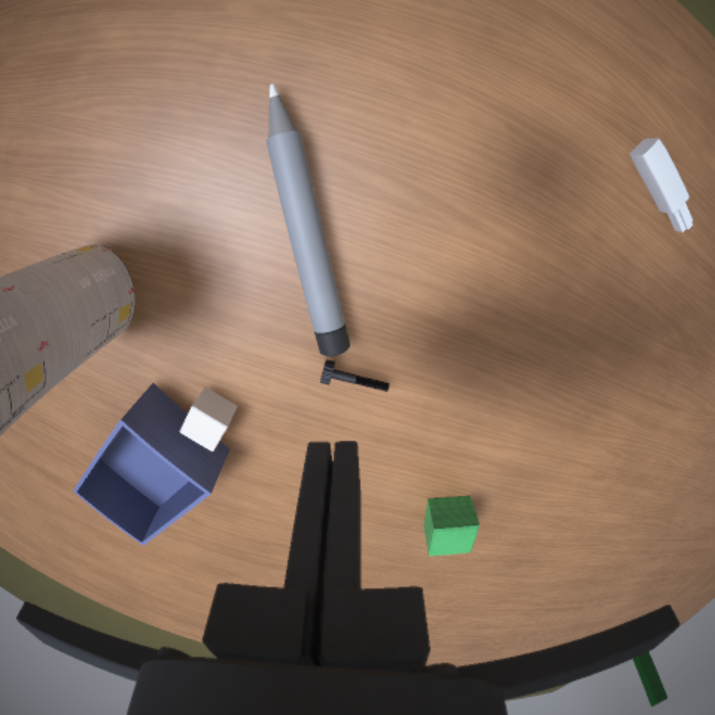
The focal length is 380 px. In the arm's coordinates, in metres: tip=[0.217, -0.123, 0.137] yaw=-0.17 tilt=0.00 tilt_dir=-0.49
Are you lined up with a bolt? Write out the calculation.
Bolt: pixel (350, 377)
Spot straight below the gripper: (344, 351)
Gap right in the image ≈ 0.002 m
Gap up in the image ≈ -0.016 m
Image right, in the arm's axes = (cos(yaw), sin(yaw)) = (cos(-0.17), sin(-0.17)) = (0.986, -0.169)
Image up, in the arm's axes = (-sin(yaw), cos(yaw)) = (0.169, 0.986)
Move = gap right * image right + gap up * image up = 0.002 * (0.986, -0.169) + (-0.016) * (0.169, 0.986) = (-0.001, -0.016) m
New position = tip + move = (0.217, -0.123) + (-0.001, -0.016) = (0.216, -0.139) m
Distance to move = sqrt((-0.001)^2 + (-0.016)^2) = 0.016 m
Lined up (within 0.02 m)? 0.016 < 0.02, so yes
